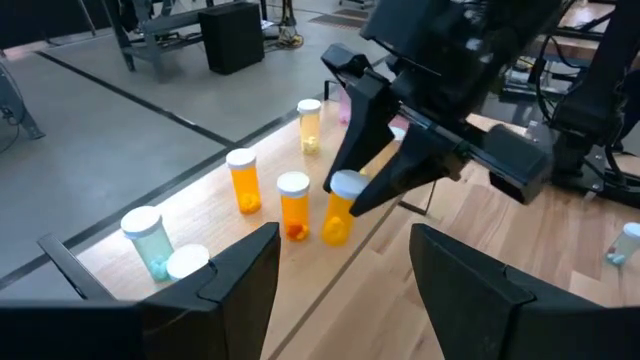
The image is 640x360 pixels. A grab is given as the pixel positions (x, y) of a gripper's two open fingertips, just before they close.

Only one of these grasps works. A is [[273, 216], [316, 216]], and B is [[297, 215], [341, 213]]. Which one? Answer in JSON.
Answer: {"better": "A", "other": "finger_hits_object"}

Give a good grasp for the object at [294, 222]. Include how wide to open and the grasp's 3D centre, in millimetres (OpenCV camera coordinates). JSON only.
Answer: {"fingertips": [[268, 211], [323, 206]], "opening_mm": 47, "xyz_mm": [-22, 22, 278]}

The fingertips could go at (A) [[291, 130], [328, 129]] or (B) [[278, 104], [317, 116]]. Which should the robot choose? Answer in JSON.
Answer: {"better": "A", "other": "misses"}

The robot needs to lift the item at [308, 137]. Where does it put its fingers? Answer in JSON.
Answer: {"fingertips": [[287, 122], [333, 135]]}

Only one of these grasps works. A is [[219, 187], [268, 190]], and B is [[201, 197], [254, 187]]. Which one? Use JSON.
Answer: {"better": "A", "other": "finger_hits_object"}

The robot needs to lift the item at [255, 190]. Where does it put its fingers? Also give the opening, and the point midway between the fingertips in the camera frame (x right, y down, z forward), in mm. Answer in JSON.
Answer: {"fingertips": [[220, 188], [271, 178]], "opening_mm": 47, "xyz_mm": [-71, 1, 306]}

